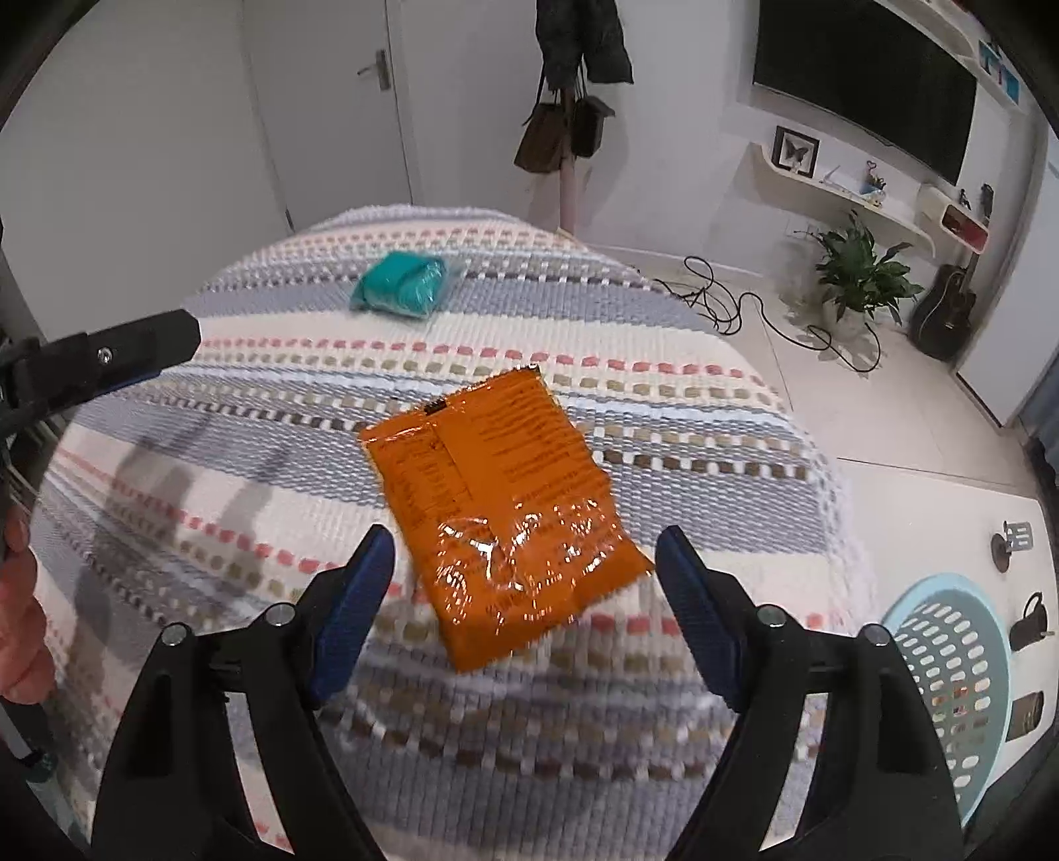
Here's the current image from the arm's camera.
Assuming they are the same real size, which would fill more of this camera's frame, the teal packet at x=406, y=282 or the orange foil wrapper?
the orange foil wrapper
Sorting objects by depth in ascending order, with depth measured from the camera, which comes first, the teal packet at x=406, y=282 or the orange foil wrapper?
the orange foil wrapper
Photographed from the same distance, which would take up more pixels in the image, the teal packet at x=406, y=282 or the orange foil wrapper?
the orange foil wrapper
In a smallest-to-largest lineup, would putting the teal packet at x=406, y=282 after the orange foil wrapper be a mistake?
yes
